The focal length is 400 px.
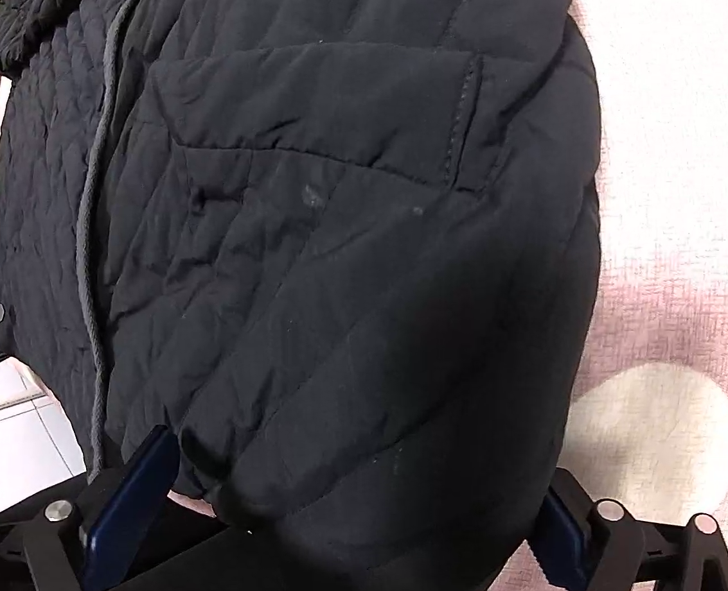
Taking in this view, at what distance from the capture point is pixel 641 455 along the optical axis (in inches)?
3.20

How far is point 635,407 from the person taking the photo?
0.267ft

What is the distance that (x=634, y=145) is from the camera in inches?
2.81

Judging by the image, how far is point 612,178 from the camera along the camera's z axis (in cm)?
7.6

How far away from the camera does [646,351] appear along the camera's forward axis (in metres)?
0.08

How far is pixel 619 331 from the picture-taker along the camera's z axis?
8.1 cm

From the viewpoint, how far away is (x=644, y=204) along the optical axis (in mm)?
73

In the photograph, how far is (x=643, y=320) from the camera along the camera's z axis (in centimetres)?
7.8

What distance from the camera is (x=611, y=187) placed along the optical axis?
0.08 meters
